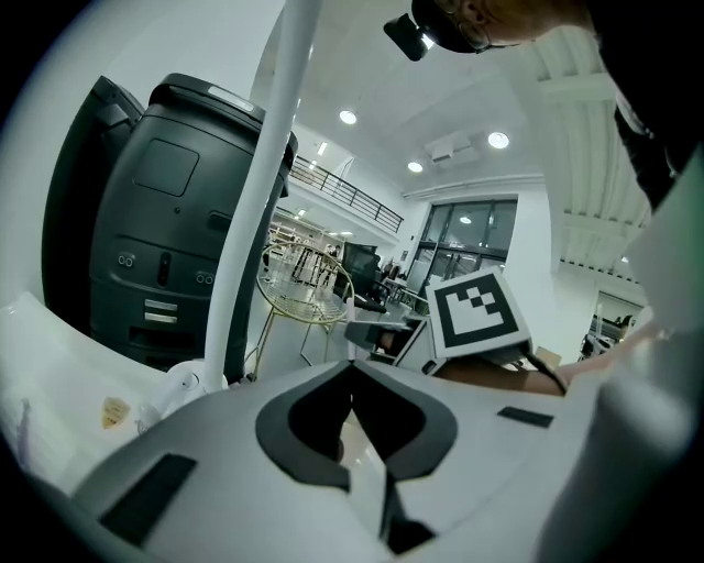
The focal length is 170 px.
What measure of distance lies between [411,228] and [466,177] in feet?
8.539

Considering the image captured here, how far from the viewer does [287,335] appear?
4.269 feet

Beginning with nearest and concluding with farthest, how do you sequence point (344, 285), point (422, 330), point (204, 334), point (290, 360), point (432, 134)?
point (422, 330)
point (204, 334)
point (290, 360)
point (344, 285)
point (432, 134)

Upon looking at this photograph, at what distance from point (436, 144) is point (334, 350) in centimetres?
566.3

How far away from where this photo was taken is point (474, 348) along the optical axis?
3.50 inches

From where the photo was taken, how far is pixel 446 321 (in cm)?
11.1

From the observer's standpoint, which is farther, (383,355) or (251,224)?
(383,355)

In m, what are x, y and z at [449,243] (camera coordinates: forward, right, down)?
(4.821, 3.174, -1.190)

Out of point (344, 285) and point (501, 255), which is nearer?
point (344, 285)

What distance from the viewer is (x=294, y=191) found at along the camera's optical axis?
4761 mm

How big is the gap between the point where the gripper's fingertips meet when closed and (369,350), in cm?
6.2

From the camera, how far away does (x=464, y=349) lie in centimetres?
9.2

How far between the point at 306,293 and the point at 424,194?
5580mm

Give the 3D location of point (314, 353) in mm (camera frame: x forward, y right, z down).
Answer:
(1219, -284, 571)

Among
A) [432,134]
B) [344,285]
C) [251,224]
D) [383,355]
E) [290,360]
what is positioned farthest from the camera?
[432,134]

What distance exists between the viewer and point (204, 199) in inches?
12.46

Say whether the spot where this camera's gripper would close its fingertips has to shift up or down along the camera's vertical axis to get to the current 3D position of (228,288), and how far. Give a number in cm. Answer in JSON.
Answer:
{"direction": "up", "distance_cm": 4.9}

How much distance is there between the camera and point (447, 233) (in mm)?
5035

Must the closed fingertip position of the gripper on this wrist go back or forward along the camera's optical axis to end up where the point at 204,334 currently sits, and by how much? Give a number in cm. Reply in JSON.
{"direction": "forward", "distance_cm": 29.4}

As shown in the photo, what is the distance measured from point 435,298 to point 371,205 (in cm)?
646.7

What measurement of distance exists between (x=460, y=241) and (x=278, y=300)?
5541 millimetres

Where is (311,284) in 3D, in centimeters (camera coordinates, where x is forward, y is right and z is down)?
(352.8, -83.4, 8.1)

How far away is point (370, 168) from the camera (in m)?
5.419

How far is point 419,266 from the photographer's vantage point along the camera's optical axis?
5583mm

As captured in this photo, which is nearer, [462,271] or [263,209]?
[263,209]

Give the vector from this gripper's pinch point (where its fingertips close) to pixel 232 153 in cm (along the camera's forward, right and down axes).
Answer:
(21.1, -32.1, -39.2)

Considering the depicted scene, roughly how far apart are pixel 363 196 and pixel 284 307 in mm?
5967
